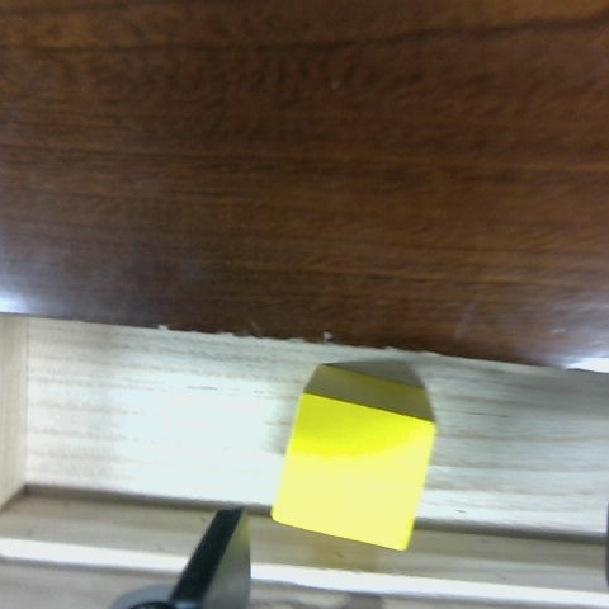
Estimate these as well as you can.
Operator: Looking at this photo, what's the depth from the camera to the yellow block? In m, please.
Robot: 0.213
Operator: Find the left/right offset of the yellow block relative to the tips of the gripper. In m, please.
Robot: left by 0.018
